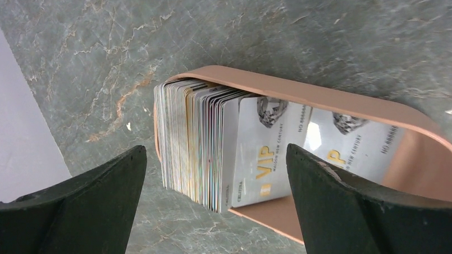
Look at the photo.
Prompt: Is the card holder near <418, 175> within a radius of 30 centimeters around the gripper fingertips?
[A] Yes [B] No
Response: A

